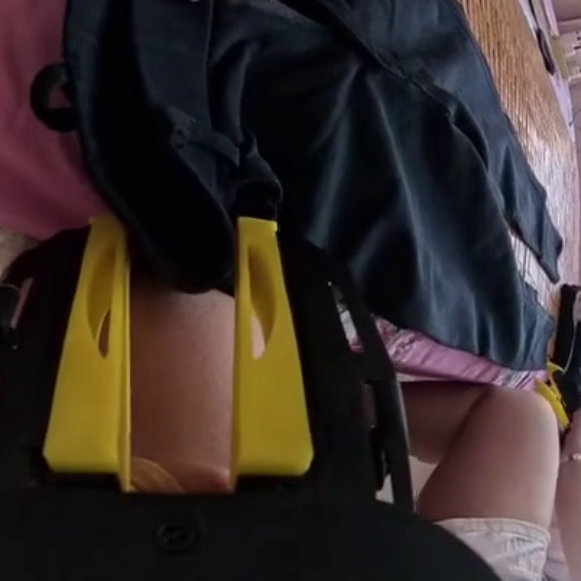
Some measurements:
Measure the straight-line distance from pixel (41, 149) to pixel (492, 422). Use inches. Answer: Roughly 34 in.
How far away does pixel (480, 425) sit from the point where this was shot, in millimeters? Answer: That's 764 mm.
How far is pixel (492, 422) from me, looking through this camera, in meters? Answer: 0.76 m or so.
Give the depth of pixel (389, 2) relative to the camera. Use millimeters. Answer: Roughly 327 mm from the viewpoint.
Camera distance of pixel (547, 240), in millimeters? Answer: Somewhere near 966 mm.
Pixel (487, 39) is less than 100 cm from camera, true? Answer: yes
